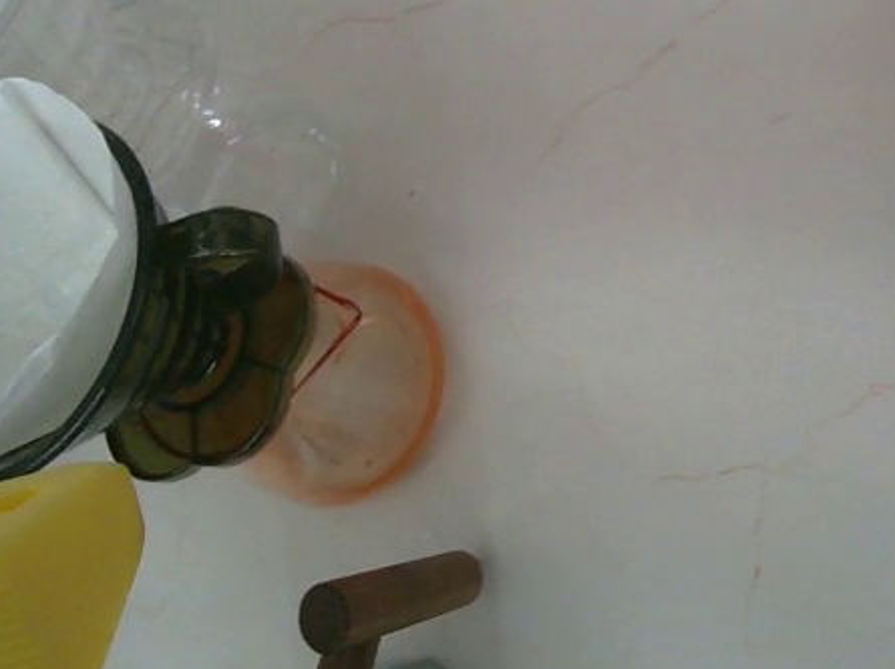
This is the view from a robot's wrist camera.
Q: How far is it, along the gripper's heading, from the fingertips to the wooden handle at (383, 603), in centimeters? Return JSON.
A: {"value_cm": 9.2}
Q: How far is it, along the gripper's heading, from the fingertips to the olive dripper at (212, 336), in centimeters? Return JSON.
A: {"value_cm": 14.2}
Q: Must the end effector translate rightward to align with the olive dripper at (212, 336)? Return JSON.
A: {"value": false}
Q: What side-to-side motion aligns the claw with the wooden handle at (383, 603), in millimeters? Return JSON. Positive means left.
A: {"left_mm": 44}
